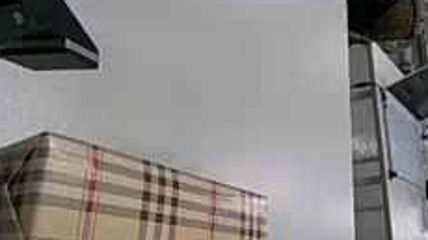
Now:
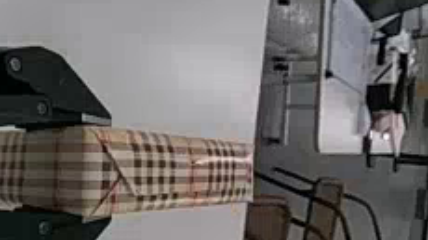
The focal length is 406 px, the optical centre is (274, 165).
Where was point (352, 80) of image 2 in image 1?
[413, 178]
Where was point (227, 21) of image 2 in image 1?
[323, 136]
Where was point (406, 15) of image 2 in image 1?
out of view
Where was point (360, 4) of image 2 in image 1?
[407, 107]
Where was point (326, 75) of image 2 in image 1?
[390, 175]
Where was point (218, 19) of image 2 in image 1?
[316, 136]
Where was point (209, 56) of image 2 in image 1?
[313, 170]
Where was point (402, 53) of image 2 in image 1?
out of view
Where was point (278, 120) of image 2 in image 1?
hidden
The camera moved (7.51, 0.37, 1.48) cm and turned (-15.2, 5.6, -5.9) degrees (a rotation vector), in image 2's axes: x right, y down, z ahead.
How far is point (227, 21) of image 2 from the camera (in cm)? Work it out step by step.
Match in image 1: (323, 136)
Lens distortion: small
Without the rotation = (323, 136) rotated by (15.2, -5.6, 5.9) degrees = (293, 27)
Disparity in x = 293 − 227 = 66 px
Pixels from centre = 293 − 274 = 19 px
Depth = (focal length × move right − pixels from centre × move ahead) ÷ disparity = (406 × 7.51 − 19 × 1.48) ÷ 66 = (3049.06 − 28.12) ÷ 66 = 3020.94 ÷ 66 = 45.8 cm
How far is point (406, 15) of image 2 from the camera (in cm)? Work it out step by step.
Match in image 1: out of view, so can't triangulate
Estimated depth ≈ 132.8 cm
